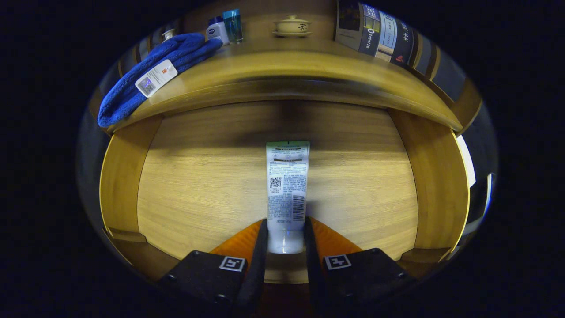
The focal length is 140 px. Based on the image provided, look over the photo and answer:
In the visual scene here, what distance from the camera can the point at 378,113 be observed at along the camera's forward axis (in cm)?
21.9

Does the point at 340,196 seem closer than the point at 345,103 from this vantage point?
Yes

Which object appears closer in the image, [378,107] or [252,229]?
[252,229]

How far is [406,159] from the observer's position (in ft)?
0.613

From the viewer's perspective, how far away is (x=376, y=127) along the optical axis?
0.205 meters

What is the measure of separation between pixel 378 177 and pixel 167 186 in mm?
311

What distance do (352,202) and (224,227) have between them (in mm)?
161

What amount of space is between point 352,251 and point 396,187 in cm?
15.5

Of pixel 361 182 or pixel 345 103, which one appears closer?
pixel 361 182

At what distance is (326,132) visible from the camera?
0.642 ft

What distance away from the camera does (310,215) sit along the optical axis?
0.155 metres

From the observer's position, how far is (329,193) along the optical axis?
6.49 inches

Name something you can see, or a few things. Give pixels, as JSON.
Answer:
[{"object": "cream lidded ceramic cup", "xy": [291, 25]}, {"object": "wooden countertop", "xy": [309, 66]}, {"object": "soft plastic squeeze tube", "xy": [287, 185]}, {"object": "open wooden drawer", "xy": [198, 176]}, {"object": "folded royal-blue terry towel", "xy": [154, 75]}, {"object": "teal translucent bottle", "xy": [233, 25]}]

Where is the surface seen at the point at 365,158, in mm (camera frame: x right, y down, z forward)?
(112, -10, 184)

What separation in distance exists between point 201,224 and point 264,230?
0.093m

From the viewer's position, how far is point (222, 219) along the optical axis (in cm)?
15.3

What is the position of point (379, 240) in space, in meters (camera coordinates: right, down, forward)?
(0.130, 0.120, 0.141)

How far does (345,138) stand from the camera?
194mm
